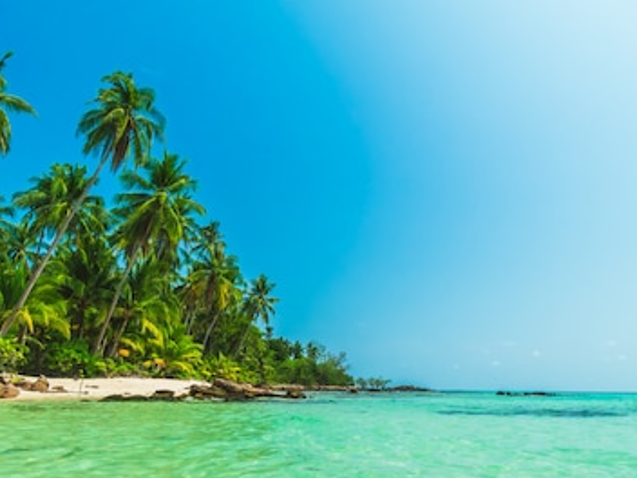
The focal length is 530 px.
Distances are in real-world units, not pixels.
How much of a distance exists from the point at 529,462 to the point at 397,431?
5.72m

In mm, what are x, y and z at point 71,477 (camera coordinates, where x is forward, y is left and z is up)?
(6385, 3013, -2931)

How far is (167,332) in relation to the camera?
34668 millimetres

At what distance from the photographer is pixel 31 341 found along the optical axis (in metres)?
29.1

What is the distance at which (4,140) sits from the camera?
24.9 m

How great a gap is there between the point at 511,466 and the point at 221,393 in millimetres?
22093

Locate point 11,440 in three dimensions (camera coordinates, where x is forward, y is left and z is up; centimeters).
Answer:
(920, 532, -354)

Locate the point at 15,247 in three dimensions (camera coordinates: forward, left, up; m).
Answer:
(38.26, 21.02, -0.78)

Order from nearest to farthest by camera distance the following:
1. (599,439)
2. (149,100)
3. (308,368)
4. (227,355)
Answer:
(599,439)
(149,100)
(227,355)
(308,368)

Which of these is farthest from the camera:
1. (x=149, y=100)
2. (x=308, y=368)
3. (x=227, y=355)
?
(x=308, y=368)

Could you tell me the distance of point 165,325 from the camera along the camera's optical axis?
33.9m

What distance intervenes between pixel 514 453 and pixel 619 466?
1983 mm

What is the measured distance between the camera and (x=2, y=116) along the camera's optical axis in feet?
81.2

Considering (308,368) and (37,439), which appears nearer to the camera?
(37,439)

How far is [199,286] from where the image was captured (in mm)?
39213

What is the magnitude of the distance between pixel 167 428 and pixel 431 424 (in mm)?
8877

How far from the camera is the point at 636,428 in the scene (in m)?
17.0

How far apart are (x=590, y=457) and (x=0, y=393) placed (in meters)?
18.4

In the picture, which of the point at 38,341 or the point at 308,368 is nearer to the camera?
the point at 38,341

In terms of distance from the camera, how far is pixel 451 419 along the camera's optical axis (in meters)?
20.2

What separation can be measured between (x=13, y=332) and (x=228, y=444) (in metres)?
21.3

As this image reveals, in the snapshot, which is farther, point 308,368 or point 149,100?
point 308,368

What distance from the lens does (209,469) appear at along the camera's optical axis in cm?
720
